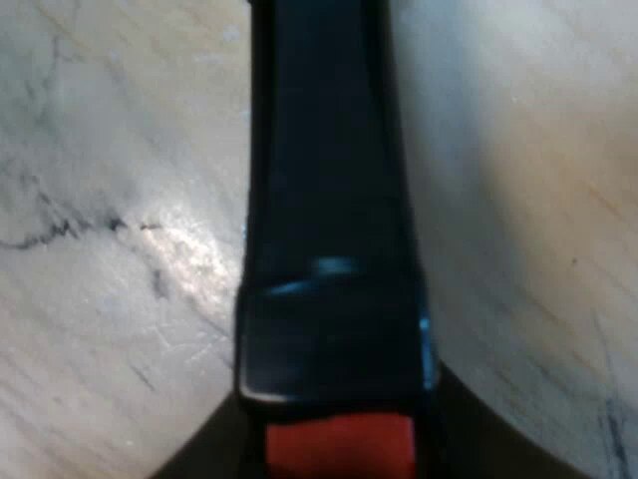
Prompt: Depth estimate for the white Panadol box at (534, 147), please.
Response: I can't spot any white Panadol box.

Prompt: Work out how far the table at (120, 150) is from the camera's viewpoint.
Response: Close to 132 millimetres.

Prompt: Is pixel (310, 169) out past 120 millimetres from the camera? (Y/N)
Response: N

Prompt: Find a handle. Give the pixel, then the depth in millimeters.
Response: (329, 200), 81 millimetres

